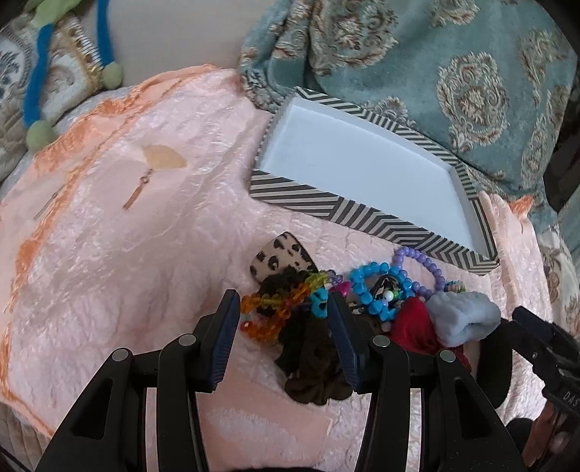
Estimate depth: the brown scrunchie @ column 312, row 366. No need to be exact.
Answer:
12 cm
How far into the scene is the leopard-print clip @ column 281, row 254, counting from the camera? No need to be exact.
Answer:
16 cm
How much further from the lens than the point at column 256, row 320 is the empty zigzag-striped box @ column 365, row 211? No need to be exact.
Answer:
5 cm
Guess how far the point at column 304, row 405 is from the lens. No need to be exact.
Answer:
12 cm
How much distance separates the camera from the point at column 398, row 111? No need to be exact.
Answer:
36 cm
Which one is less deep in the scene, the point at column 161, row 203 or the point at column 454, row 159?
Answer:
the point at column 161, row 203
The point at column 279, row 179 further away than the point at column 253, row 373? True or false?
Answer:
true
